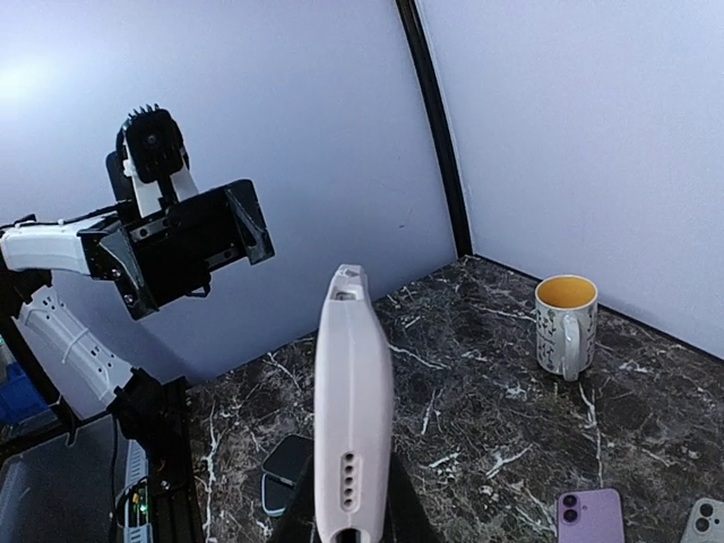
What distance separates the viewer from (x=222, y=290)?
0.74 meters

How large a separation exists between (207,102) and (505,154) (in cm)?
57.6

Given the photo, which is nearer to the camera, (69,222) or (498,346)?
(69,222)

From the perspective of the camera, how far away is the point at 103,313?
64.8 centimetres

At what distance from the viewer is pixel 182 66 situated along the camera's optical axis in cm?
59.0

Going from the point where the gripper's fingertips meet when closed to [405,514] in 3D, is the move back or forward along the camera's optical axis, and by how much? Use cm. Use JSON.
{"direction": "back", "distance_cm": 2.8}

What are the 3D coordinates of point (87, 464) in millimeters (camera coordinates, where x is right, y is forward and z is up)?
(-493, 548, -358)

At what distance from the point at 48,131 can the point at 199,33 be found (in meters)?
0.33

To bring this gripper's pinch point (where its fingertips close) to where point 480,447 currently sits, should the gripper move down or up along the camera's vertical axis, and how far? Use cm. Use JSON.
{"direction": "down", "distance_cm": 16.4}

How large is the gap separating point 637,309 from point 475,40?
0.57 meters

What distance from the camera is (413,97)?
0.80 meters

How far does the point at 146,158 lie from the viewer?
244 mm

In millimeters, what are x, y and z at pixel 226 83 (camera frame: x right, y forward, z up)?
(-230, 634, 350)

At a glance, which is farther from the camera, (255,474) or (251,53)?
(251,53)

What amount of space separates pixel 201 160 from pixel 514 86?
0.58m

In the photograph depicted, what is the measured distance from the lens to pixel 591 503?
299 mm

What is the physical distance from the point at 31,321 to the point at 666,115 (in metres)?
0.93

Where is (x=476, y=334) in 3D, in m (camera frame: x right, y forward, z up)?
(0.213, 0.632, -0.105)

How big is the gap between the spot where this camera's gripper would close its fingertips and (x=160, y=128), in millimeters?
252

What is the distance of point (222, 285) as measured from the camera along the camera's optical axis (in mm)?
739

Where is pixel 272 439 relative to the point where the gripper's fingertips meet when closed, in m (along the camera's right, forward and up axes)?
(-0.119, 0.443, -0.198)

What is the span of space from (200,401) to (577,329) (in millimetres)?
633

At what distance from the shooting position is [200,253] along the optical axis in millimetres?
295

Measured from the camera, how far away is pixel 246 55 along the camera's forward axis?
632 millimetres

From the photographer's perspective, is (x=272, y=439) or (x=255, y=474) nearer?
(x=255, y=474)

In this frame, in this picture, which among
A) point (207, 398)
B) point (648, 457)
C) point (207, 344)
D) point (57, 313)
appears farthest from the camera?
point (207, 344)

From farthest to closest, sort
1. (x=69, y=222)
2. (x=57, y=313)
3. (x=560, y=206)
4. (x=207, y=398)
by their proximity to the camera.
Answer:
(x=207, y=398)
(x=560, y=206)
(x=57, y=313)
(x=69, y=222)
